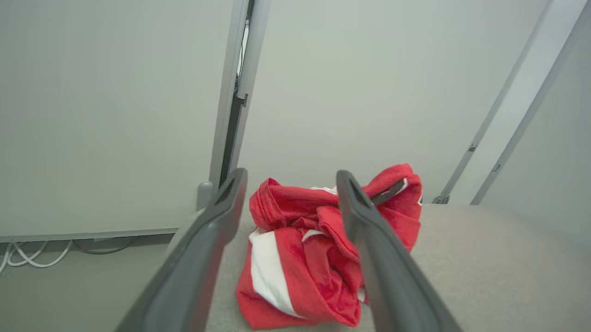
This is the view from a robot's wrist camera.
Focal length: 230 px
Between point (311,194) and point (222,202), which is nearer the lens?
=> point (222,202)
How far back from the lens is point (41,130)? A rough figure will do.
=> around 17 inches
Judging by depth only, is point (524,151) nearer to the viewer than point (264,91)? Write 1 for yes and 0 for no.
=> 0
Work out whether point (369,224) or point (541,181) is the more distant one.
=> point (541,181)
